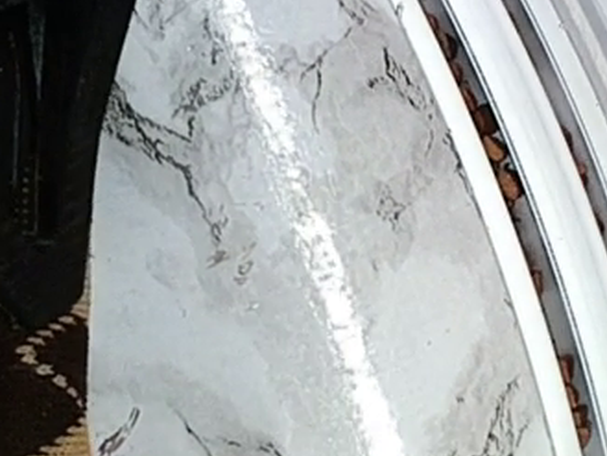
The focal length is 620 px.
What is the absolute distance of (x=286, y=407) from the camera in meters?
0.134

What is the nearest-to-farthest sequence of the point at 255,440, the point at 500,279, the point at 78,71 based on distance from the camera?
the point at 78,71
the point at 255,440
the point at 500,279

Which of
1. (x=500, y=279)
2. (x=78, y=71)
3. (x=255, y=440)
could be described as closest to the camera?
(x=78, y=71)

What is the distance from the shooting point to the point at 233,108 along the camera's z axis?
0.143 m

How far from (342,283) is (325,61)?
5.5 centimetres

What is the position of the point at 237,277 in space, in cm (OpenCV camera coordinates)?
(-1.5, 1.1, 13.6)

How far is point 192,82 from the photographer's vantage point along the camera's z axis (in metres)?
0.142

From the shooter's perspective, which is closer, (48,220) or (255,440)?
(48,220)

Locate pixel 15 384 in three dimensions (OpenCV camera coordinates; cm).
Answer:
(-5.4, 3.0, 10.6)

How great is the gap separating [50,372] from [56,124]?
0.047 m

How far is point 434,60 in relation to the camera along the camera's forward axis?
162 millimetres

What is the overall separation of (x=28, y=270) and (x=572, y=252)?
13.9 cm

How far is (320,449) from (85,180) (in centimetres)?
7.8

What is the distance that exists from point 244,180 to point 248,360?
0.133 feet

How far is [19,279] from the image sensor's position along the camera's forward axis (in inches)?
3.94

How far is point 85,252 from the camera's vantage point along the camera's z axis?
113mm

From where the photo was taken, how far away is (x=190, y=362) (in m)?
0.130

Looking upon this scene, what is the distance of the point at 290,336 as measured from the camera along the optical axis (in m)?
0.137

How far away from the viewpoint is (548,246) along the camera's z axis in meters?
0.163

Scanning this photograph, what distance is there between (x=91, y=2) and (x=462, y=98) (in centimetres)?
10.3

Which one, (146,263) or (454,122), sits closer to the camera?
(146,263)

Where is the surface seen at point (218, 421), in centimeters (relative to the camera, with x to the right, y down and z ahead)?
(-1.8, 4.2, 13.0)
